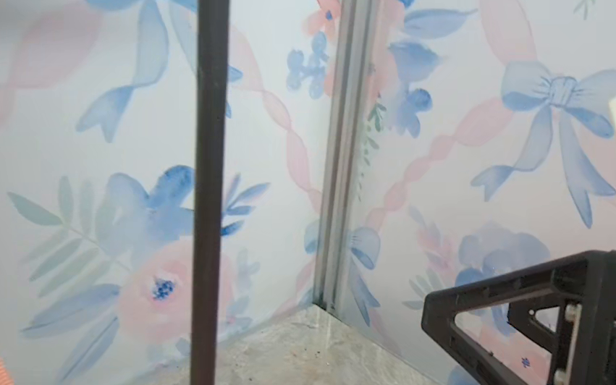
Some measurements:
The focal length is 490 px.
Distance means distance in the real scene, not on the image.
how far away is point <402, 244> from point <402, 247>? 0.4 centimeters
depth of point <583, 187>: 48.5 centimeters
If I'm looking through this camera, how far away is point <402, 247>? 69.3 centimeters
